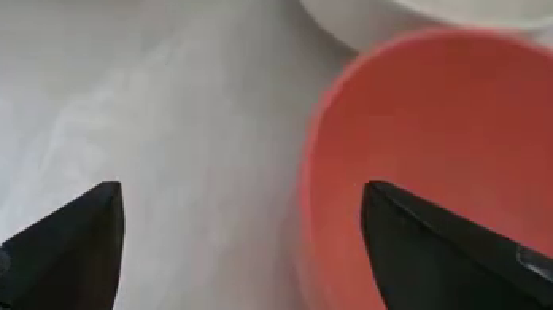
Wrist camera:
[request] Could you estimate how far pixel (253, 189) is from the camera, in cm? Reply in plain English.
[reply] Its depth is about 23.8 cm.
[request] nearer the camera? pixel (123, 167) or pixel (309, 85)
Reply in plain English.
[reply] I'd say pixel (123, 167).
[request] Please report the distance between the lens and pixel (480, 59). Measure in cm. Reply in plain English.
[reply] Close to 22.3 cm.
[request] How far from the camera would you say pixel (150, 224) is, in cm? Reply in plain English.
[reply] The depth is 21.7 cm.
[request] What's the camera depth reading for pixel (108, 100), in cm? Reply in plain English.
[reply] I'd estimate 23.4 cm.
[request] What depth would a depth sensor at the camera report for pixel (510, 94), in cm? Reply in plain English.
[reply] I'd estimate 23.3 cm.
